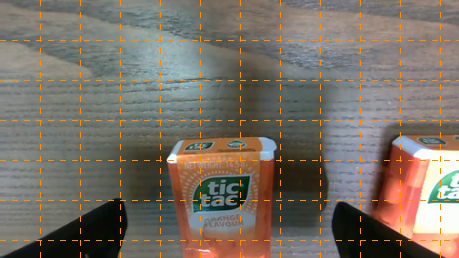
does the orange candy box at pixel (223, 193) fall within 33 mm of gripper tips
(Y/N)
Y
